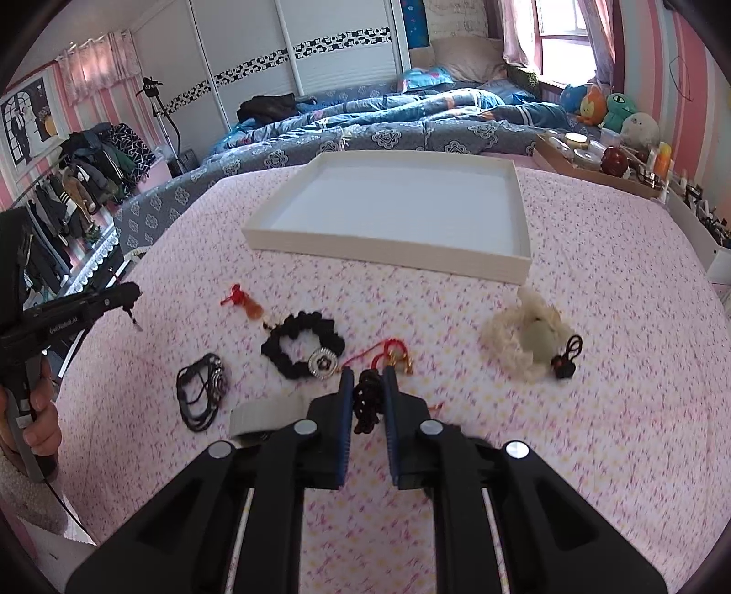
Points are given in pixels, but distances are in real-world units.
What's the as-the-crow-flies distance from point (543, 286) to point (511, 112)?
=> 34.4 inches
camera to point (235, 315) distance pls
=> 10.8 inches
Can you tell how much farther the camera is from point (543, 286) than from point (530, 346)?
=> 2.3 inches
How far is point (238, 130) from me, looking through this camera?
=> 71.8 inches
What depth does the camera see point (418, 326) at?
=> 9.2 inches
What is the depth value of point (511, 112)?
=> 28.7 inches
